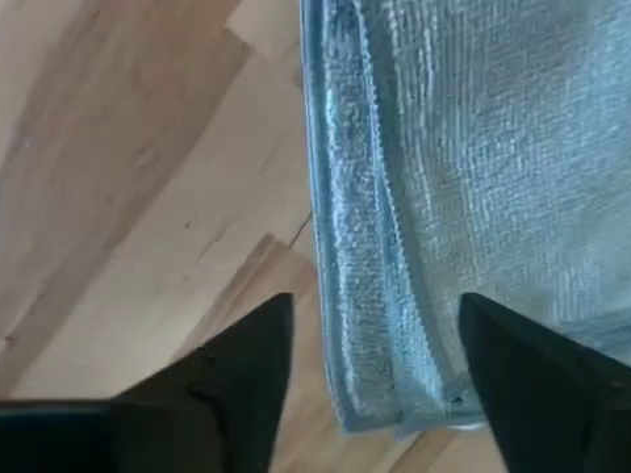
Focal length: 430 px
Prompt: How far is the point at (408, 24) from me, looking through this camera?
A) 8.6 centimetres
B) 12.1 centimetres
C) 6.1 centimetres
D) 17.1 centimetres
Response: B) 12.1 centimetres

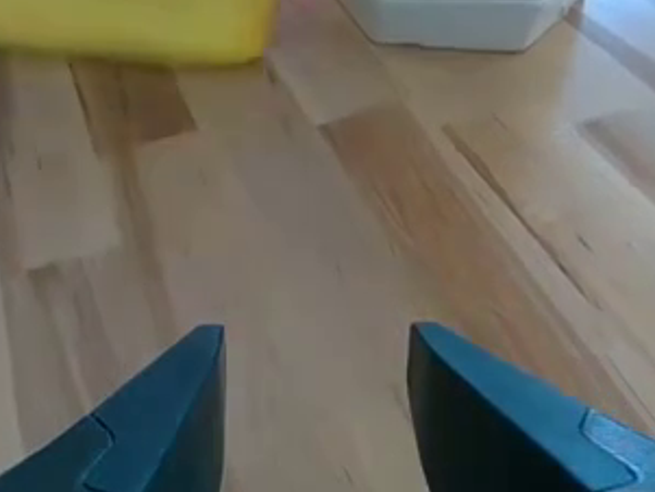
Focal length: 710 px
Prompt: How far is the point at (357, 286) from me, looking through this camera?
A) 47.5 centimetres
B) 23.0 centimetres
Response: B) 23.0 centimetres

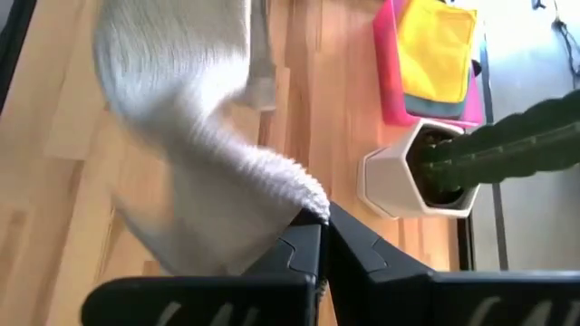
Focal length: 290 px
Prompt: How far is the point at (526, 129) from me, looking through this camera?
A) 49.5 centimetres
B) 33.1 centimetres
Response: B) 33.1 centimetres

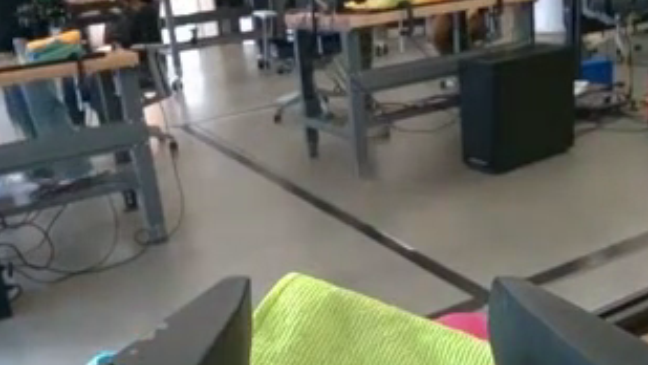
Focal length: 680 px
Prompt: How far is the point at (3, 349) from me, looking through this camera?
A) 409.3 centimetres
B) 74.5 centimetres
C) 131.5 centimetres
D) 232.0 centimetres
Response: D) 232.0 centimetres

